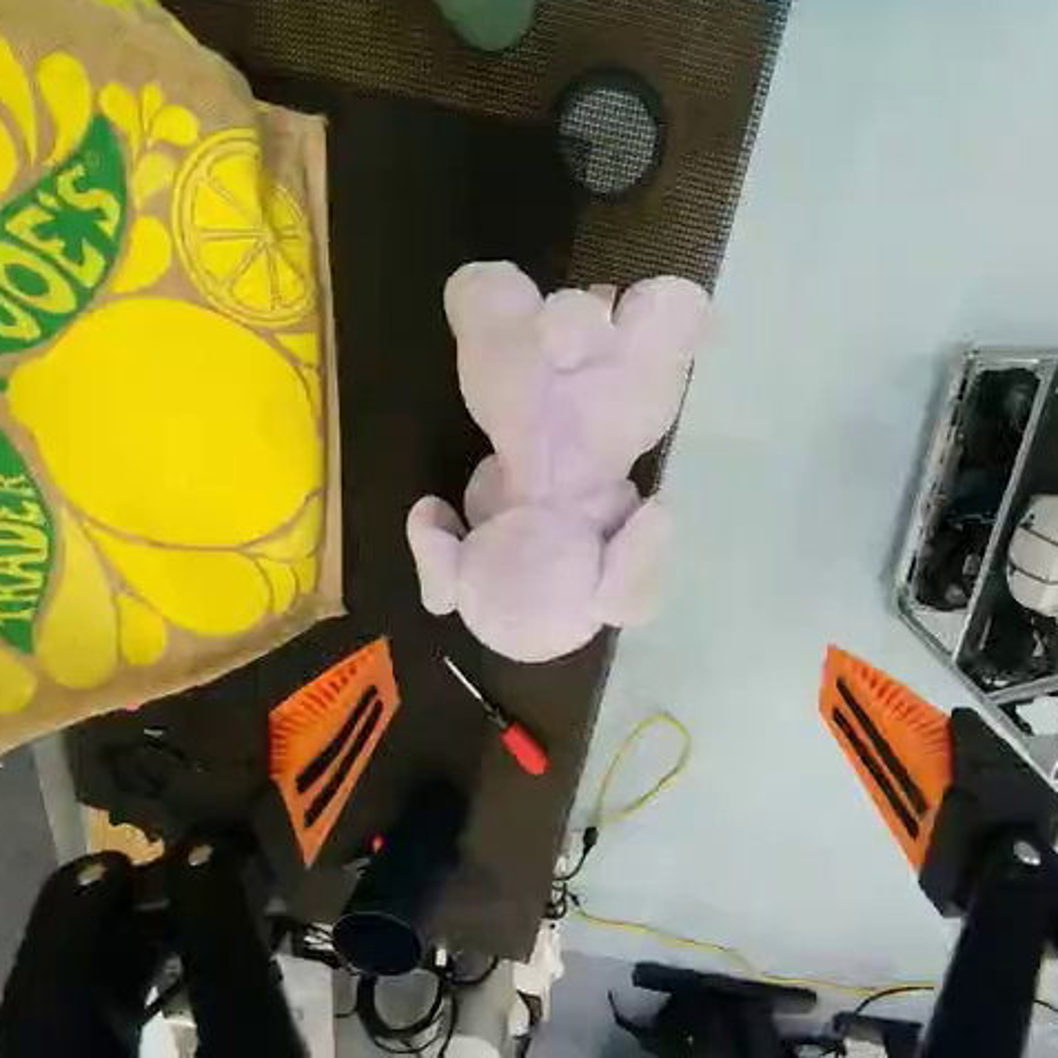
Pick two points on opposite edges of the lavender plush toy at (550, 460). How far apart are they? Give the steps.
Physical size ~ 23.0 cm
Opposite edges: (517, 660), (578, 292)
Size in pixels = sqrt((578 - 517)**2 + (660 - 292)**2) = 373 px
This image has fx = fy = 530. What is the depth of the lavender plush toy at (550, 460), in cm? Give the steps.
Depth = focal length * physical size / size in pixels = 530 * 23.0 / 373 = 32.7 cm
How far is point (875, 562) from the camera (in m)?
1.148
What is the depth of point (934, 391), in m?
1.030
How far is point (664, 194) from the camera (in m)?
0.396
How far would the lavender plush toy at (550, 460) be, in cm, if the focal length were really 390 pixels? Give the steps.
Depth = focal length * physical size / size in pixels = 390 * 23.0 / 373 = 24.0 cm
